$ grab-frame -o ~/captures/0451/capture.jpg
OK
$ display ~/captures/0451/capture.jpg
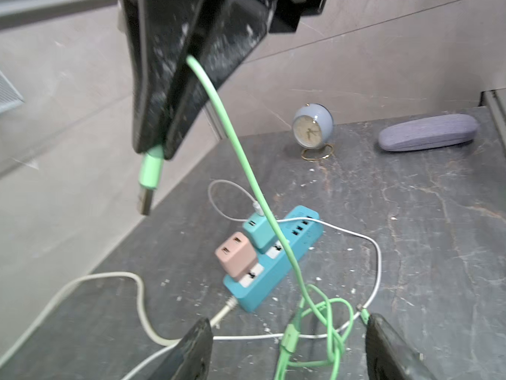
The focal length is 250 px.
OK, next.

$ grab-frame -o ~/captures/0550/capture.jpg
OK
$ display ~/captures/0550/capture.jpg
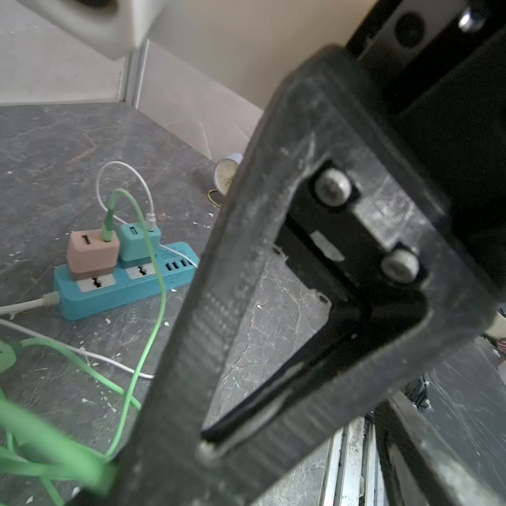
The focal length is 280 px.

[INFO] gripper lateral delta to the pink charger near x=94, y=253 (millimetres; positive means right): -194
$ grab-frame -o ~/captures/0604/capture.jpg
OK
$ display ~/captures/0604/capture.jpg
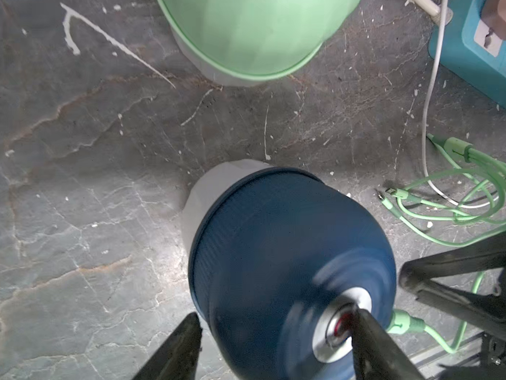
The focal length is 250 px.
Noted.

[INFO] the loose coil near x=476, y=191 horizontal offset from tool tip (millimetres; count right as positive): +229
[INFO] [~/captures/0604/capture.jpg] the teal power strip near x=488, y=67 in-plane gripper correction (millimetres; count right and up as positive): +191, +80
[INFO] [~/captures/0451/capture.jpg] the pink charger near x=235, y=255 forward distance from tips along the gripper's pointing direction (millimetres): 180
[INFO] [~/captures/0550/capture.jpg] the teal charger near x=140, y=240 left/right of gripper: left
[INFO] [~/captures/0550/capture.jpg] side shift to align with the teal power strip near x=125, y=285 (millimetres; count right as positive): -182
